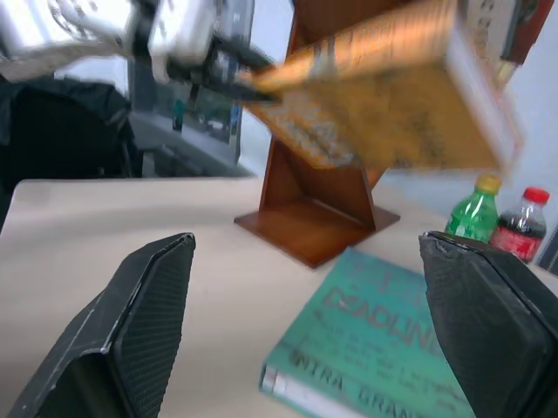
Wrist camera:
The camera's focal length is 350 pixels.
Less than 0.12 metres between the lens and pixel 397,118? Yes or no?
No.
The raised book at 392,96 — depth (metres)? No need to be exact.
0.24 metres.
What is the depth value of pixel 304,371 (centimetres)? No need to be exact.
28 centimetres.
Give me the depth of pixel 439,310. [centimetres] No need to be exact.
9 centimetres.
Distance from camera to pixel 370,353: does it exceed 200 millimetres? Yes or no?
Yes.
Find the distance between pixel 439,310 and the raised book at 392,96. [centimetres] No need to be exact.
19 centimetres.
